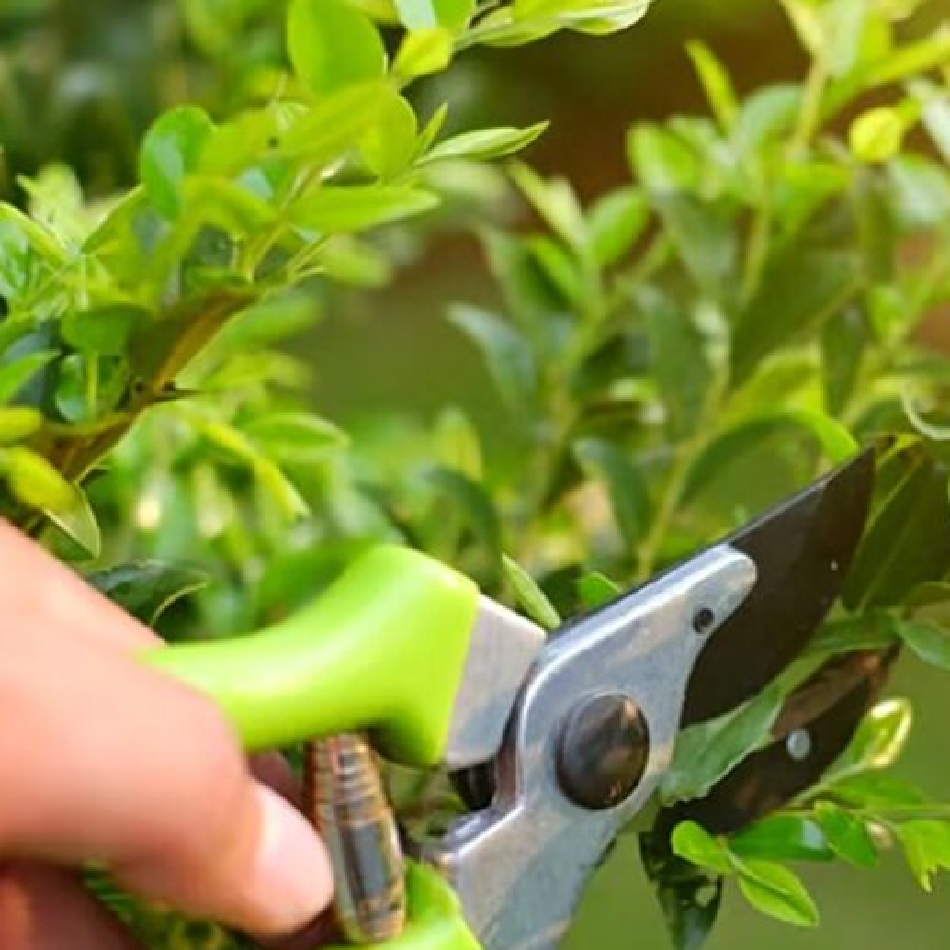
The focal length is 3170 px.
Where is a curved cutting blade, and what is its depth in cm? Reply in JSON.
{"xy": [783, 588], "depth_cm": 48.0}
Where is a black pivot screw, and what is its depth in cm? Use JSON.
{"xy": [603, 750], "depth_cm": 45.8}
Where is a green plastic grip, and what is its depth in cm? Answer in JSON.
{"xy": [346, 660], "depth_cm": 41.3}
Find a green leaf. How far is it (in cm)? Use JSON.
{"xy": [677, 362], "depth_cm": 58.1}
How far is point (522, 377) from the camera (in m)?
0.63
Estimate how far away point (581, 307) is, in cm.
62.7
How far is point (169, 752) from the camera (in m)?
0.38
